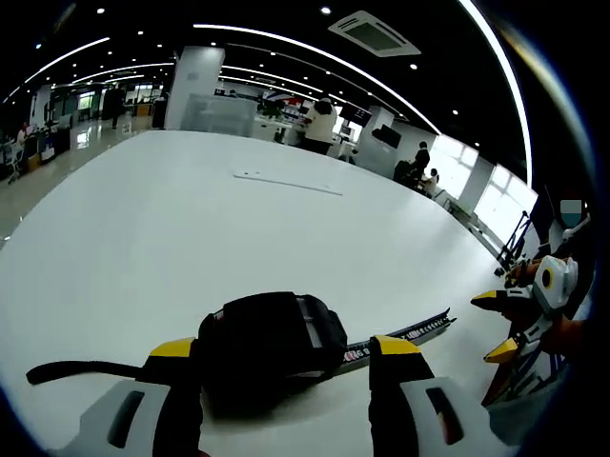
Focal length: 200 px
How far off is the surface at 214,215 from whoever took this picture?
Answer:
11.0 inches.
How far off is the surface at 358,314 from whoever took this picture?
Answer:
8.3 inches.
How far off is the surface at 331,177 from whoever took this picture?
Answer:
25.6 inches.
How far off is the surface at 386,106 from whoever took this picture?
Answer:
197.0 inches.
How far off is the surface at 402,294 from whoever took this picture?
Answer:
10.3 inches.
